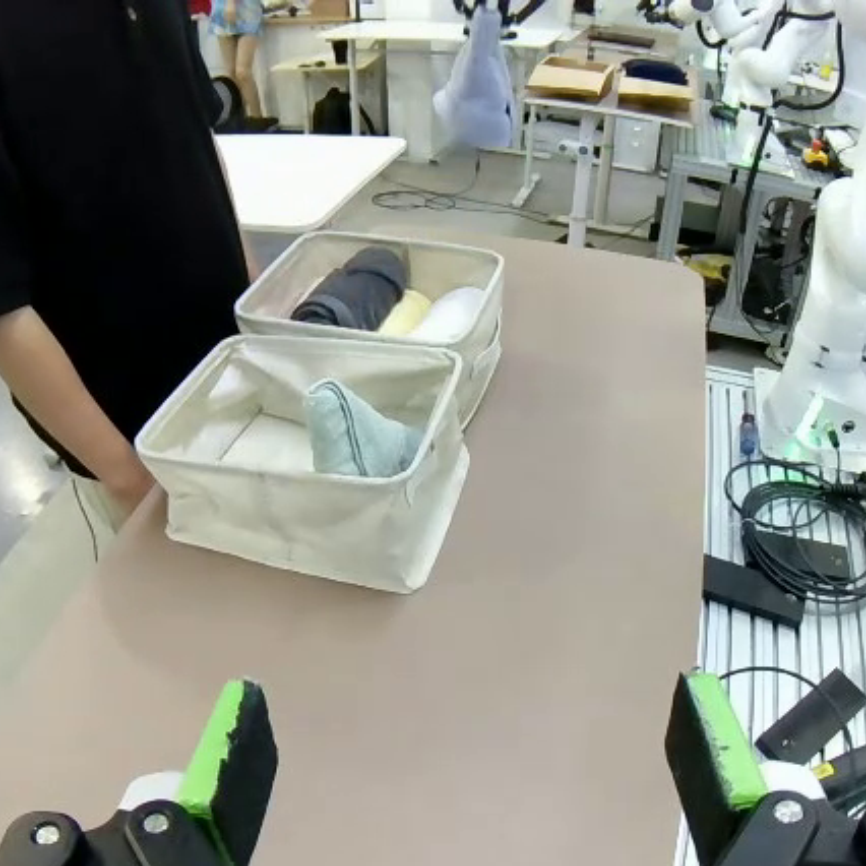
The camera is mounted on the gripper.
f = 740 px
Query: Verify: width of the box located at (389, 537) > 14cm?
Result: yes
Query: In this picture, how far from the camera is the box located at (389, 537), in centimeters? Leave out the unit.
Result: 63.5
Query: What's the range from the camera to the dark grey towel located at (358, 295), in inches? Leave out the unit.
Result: 32.2
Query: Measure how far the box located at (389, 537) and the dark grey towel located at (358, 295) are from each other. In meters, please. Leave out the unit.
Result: 0.327
